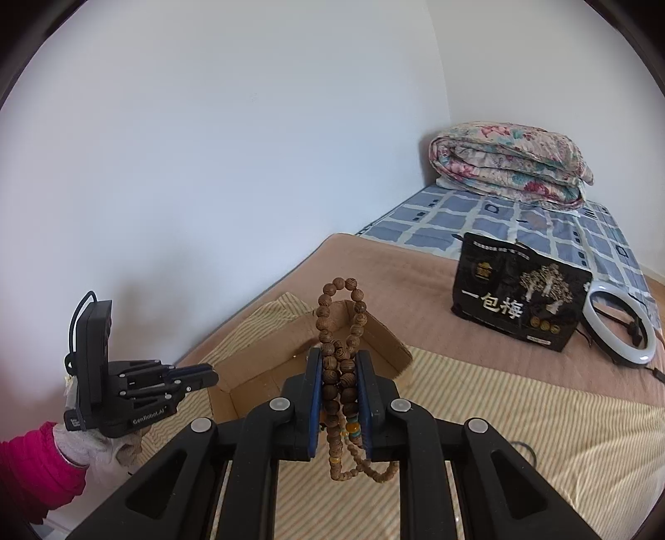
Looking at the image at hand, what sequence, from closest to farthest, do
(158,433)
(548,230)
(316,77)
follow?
(158,433) < (316,77) < (548,230)

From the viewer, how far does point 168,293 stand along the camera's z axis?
419mm

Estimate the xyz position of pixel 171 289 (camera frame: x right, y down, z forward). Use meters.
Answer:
(-0.316, 0.002, 0.422)

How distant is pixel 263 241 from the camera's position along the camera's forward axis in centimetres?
55.5

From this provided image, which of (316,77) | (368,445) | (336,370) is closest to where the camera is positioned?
(368,445)

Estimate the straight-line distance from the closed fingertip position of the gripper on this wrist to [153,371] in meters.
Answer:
0.22

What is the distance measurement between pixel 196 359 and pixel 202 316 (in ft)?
0.31

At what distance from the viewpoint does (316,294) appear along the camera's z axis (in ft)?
1.77

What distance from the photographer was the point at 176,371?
0.738ft

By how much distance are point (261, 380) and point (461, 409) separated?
0.987 feet

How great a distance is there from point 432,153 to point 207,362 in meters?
1.09

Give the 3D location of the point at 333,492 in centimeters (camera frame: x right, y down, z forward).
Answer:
(-0.1, 24.2, 23.4)

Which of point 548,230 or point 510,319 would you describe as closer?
point 510,319

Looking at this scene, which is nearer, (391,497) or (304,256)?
(391,497)

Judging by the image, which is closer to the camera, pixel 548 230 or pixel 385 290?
pixel 385 290

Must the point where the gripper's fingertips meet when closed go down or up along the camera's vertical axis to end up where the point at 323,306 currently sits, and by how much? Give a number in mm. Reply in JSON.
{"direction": "up", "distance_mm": 28}

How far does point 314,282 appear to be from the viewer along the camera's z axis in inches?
22.59

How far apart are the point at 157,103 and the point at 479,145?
3.466 feet

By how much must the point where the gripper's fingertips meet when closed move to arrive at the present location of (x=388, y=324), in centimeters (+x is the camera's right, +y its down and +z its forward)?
(9.3, 2.7, 31.1)

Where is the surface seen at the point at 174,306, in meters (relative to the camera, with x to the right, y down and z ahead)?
(-0.317, 0.036, 0.436)

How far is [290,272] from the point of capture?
25.28 inches

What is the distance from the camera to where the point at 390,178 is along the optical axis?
859mm

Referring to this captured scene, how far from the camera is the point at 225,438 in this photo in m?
0.06

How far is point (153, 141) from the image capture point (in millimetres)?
302

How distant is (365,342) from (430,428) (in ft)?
1.15

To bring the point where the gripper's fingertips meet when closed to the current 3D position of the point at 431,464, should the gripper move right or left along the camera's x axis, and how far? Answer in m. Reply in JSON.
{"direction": "right", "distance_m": 0.022}

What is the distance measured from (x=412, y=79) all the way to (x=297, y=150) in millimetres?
752
